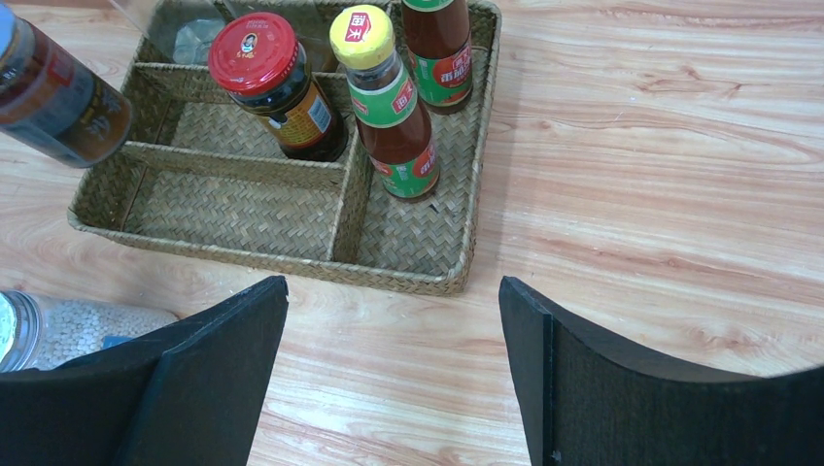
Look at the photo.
### am I lined up on the red-lidded jar seen at 258,63 to within 47 millimetres
Return JSON.
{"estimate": false}

### How far should I advance the hand so its fingertips are level with the woven tray seen at 201,194 in millimeters? Roughly is fine. Return JSON.
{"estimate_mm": 219}

### By how much should the gripper move forward to bring its tips level with the red-lidded jar seen at 258,63 in millimeters? Roughly is fine. Return JSON.
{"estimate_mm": 188}

### Check whether the white-lidded jar seen at 55,329 sits less than 300 millimetres away from the jaw tips. Return JSON.
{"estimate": true}

